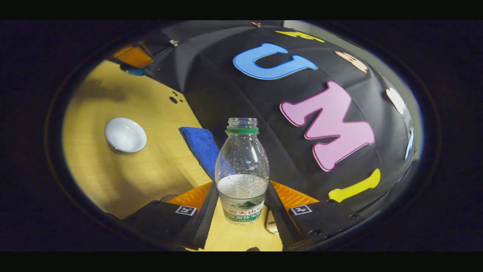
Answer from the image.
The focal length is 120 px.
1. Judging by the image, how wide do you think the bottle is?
5.6 cm.
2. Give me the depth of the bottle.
11.5 cm.
